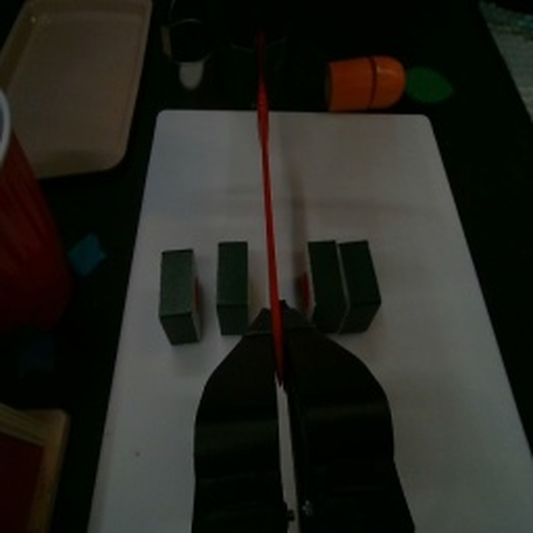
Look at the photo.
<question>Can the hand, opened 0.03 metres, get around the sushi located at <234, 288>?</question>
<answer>Yes</answer>
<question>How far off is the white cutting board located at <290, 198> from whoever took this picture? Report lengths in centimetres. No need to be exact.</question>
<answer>28</answer>
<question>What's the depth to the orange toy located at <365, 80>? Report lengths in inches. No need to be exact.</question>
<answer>12</answer>
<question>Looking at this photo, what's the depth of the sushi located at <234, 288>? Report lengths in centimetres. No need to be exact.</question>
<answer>20</answer>
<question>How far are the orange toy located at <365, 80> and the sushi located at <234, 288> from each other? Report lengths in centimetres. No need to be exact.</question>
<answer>22</answer>
